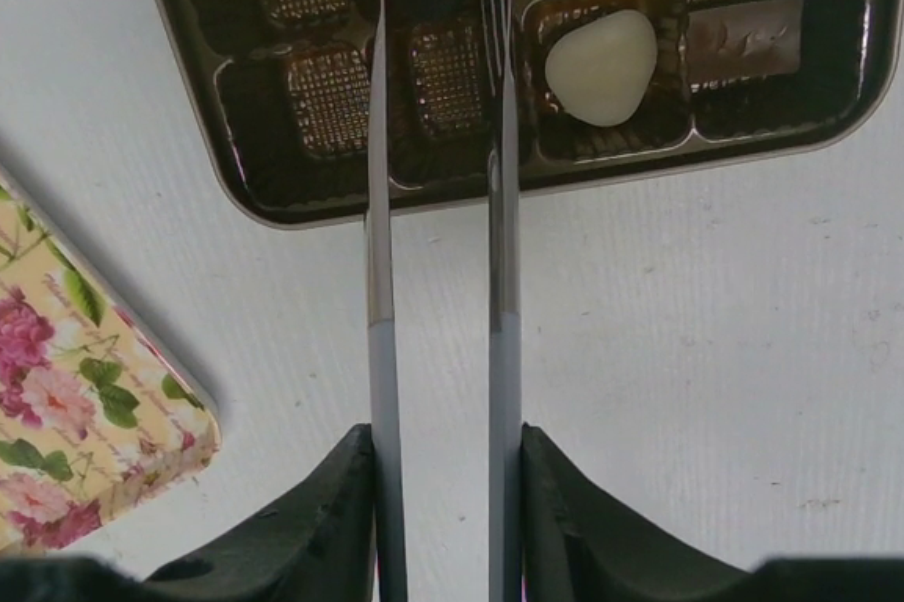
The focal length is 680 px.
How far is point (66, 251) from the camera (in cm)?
25.3
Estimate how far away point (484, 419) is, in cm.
29.4
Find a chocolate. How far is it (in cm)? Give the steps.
Location: (744, 36)
Edges: (686, 50), (801, 34)
Apparent span = sqrt((801 - 686)^2 + (50 - 34)^2) = 116 px
True span ≈ 3.4 cm
Distance from the camera = focal length * true span / apparent span = 680 * 3.4 / 116 = 19.9 cm
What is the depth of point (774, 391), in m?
0.28
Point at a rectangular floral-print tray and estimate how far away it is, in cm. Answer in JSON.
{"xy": [10, 384], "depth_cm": 29.6}
